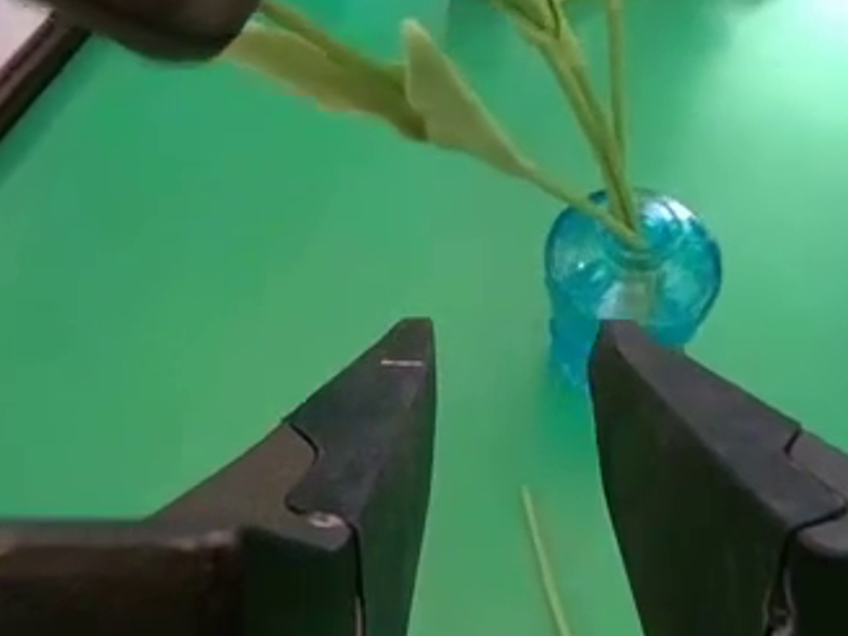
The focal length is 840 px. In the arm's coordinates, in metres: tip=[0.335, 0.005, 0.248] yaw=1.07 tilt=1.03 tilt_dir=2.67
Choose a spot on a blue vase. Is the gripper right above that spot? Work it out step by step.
Blue vase: pixel (613, 281)
Spot straight below the gripper: below the picture
Gap right in the picture ~ 0.051 m
Gap up in the picture ~ 0.134 m
Picture right, in the arm's axes = (cos(yaw), sin(yaw)) = (cos(1.07), sin(1.07)) = (0.480, 0.877)
Picture up, in the arm's axes = (-sin(yaw), cos(yaw)) = (-0.877, 0.480)
Move = gap right * picture right + gap up * picture up = 0.051 * (0.480, 0.877) + 0.134 * (-0.877, 0.480) = (-0.093, 0.109) m
New position = tip + move = (0.335, 0.005) + (-0.093, 0.109) = (0.242, 0.114) m
Length of the move = sqrt((-0.093)**2 + 0.109**2) = 0.143 m
Lined up (within 0.02 m)? 0.143 >= 0.02, so no
